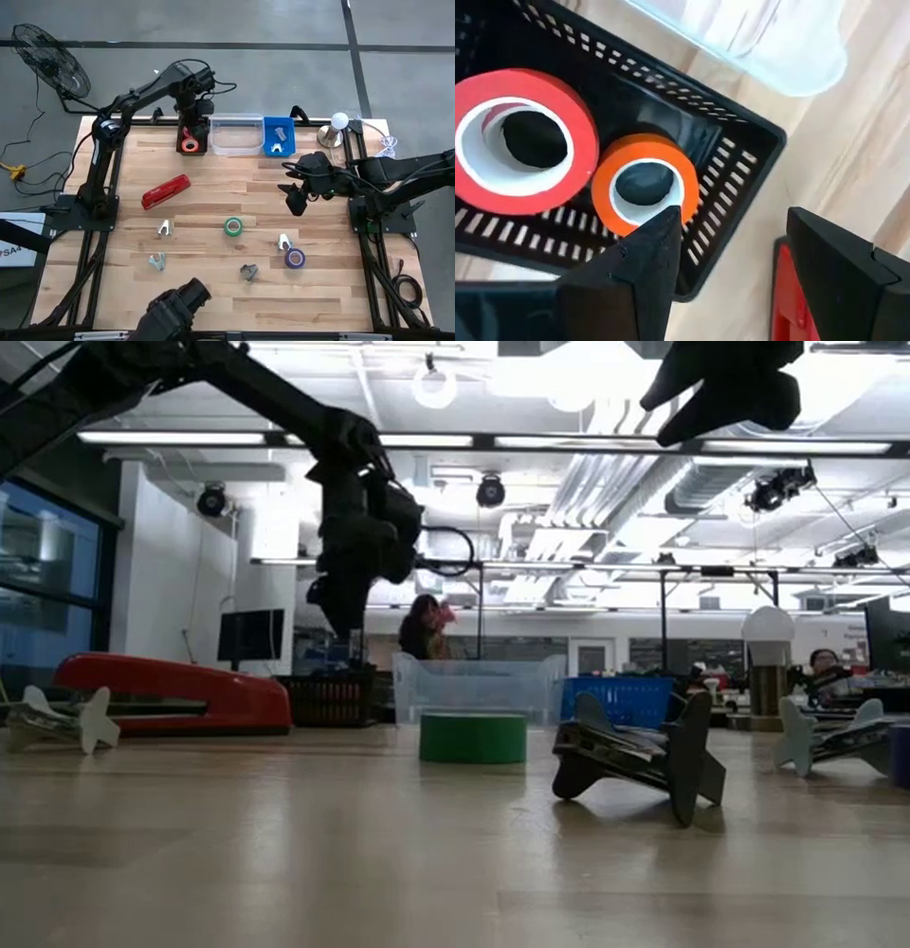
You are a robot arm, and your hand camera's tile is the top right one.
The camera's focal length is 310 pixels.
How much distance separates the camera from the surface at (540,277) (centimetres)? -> 21.5 cm
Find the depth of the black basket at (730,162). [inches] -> 7.2 in
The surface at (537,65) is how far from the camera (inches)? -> 6.7 in
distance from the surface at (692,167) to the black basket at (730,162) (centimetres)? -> 2.3 cm
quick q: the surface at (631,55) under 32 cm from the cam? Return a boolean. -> True
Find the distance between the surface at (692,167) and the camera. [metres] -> 0.178 m
